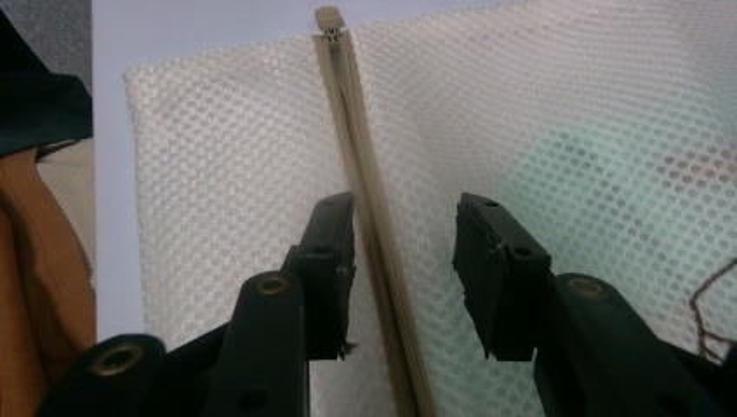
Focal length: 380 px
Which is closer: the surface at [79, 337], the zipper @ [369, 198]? the zipper @ [369, 198]
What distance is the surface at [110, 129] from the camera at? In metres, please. 0.144 m
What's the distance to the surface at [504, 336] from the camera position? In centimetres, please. 7.4 cm
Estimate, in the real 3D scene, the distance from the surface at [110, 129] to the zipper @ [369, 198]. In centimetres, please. 10.3 cm
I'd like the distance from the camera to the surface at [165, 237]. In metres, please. 0.133 m
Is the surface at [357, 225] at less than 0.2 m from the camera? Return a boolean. true
